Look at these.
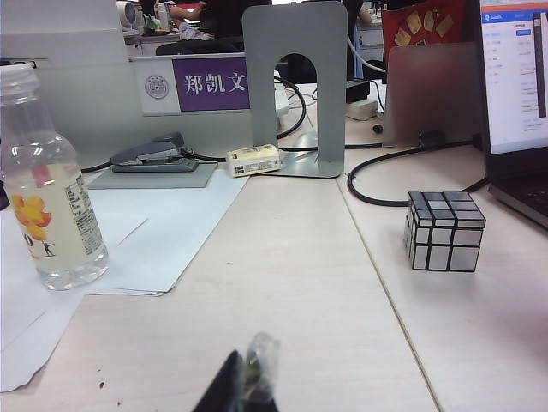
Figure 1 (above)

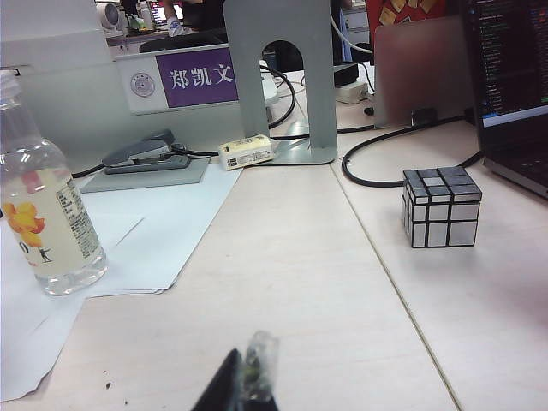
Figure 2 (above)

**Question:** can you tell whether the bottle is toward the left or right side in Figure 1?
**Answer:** left

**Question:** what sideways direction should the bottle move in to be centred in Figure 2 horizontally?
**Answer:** right

